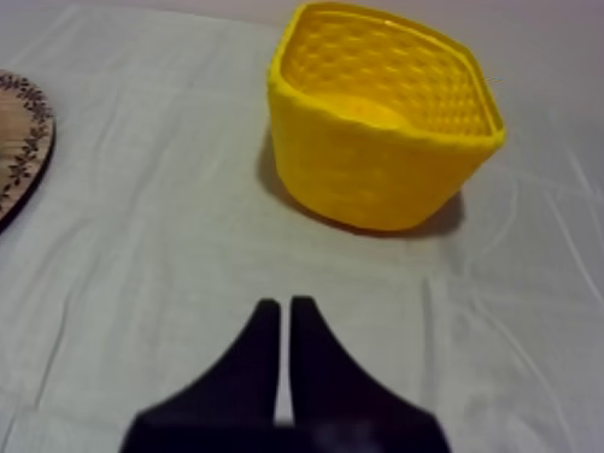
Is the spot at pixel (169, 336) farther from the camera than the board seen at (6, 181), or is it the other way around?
The board seen at (6, 181)
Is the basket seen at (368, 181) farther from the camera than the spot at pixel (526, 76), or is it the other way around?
The spot at pixel (526, 76)
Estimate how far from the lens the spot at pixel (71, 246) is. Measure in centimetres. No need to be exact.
31 cm
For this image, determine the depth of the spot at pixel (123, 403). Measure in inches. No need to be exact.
10 in
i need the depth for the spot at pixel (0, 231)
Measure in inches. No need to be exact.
12 in
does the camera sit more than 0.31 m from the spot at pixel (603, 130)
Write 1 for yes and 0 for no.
1
